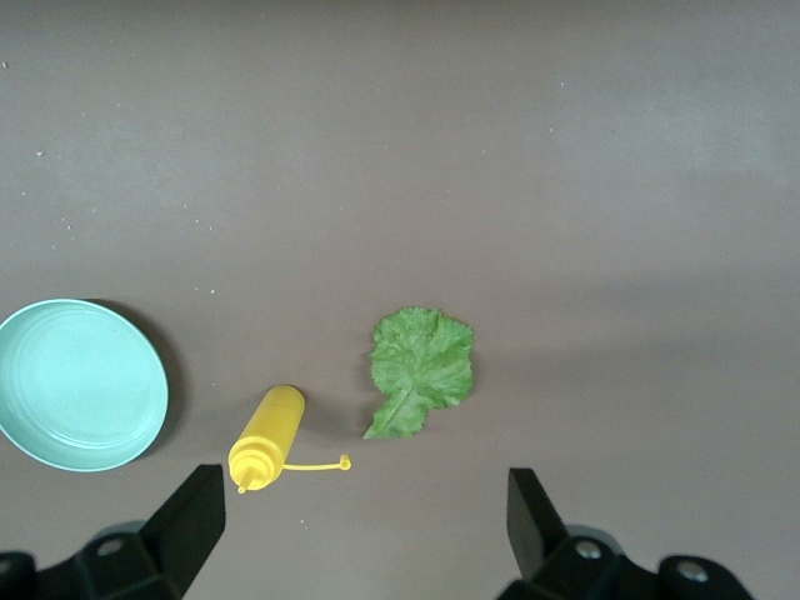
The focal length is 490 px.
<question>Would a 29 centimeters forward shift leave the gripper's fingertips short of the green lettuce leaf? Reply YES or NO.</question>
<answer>YES</answer>
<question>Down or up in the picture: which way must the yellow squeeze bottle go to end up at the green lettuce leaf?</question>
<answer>up</answer>
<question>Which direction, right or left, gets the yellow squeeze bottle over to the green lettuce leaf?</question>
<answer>right</answer>
